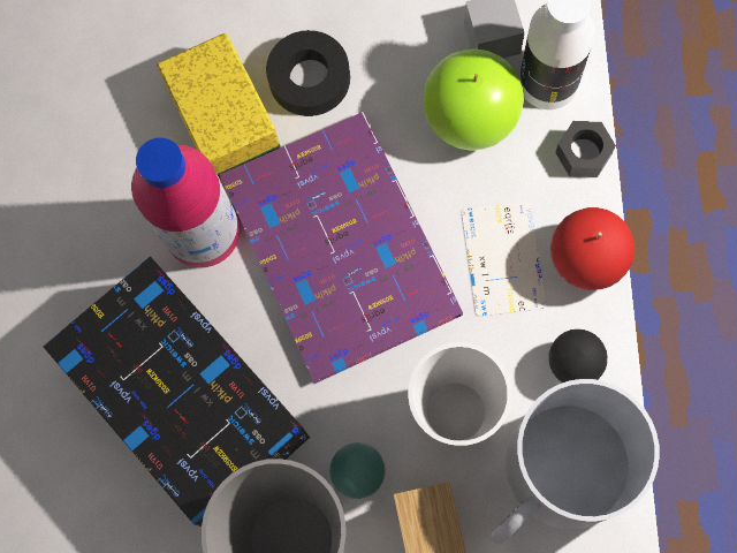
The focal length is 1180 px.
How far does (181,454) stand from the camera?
811mm

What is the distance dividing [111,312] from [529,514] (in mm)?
323

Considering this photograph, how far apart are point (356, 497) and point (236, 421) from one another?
0.101 m

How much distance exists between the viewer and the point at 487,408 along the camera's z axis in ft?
2.805

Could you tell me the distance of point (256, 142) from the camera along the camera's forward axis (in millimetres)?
897

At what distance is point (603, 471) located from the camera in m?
0.852

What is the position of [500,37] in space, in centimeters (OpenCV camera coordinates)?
(10.2, -18.5, 90.7)

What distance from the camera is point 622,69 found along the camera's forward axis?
1694 mm

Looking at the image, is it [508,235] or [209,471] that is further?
[508,235]

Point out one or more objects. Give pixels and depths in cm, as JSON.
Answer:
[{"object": "box", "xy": [173, 387], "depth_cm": 82.3}, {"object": "card", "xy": [503, 258], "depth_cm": 89.9}, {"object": "block", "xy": [494, 27], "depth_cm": 90.9}, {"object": "ball", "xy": [577, 356], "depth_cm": 83.6}]

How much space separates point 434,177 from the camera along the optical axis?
3.015 ft

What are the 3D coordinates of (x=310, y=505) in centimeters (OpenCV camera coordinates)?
(-4.2, 16.6, 85.5)

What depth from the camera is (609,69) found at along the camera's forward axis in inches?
66.74

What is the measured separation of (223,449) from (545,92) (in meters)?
0.361

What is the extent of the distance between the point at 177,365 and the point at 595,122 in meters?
0.366

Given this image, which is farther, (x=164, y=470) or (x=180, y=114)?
(x=180, y=114)

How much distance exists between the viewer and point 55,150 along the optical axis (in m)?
0.938

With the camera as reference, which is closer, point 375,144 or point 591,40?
point 591,40
